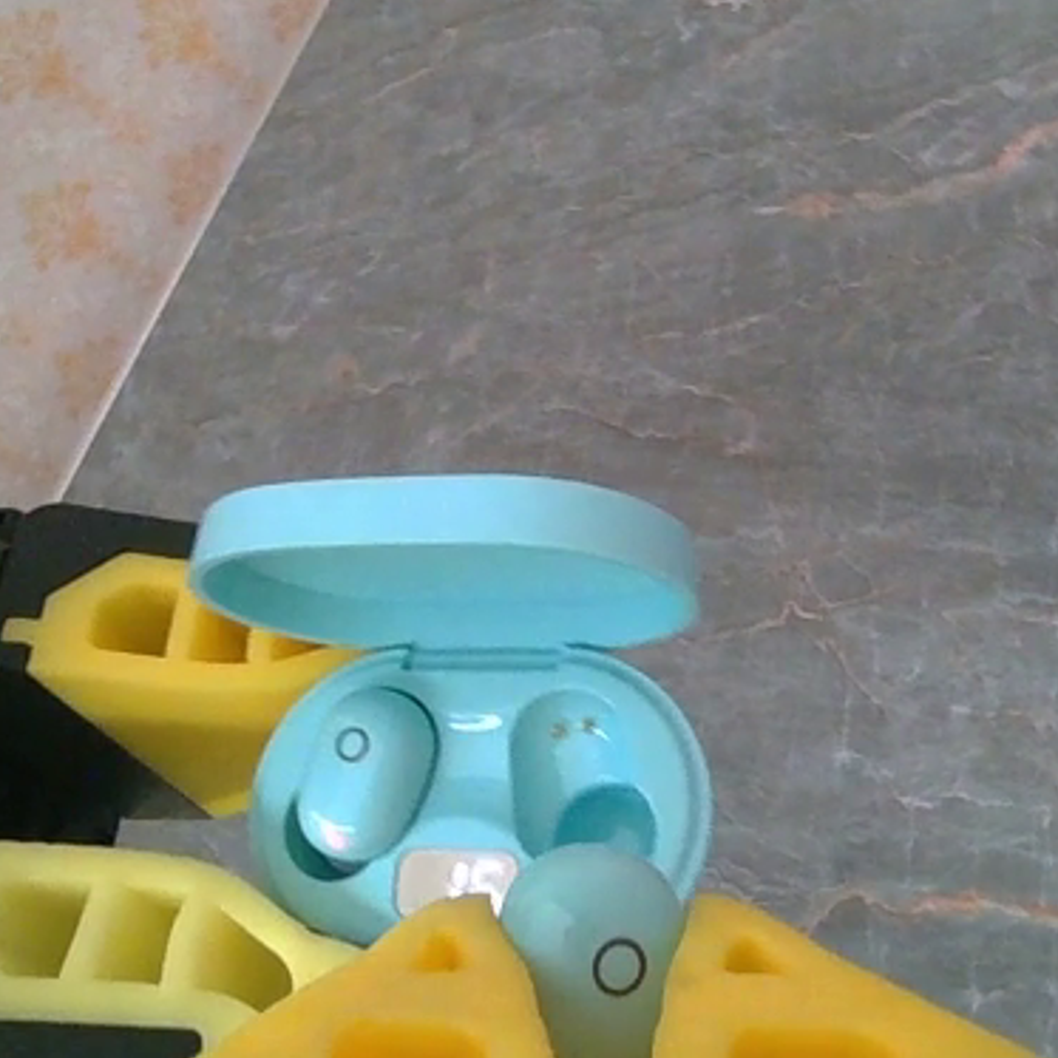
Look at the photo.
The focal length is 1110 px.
I'm curious how long the earbud located at (x=361, y=792) is. In cm, please. Just the number. 2.2
For my lab report, what is the width of the earbud located at (x=361, y=792)? In cm, please. Just the number. 1.5
If you measured straight from the earbud located at (x=361, y=792) to the charging case located at (x=486, y=741) with a ruler, what would you get? In cm, please. Just the number. 1.6
What's the z-distance of the earbud located at (x=361, y=792) from the camera? In cm, please. Just the number. 13.5
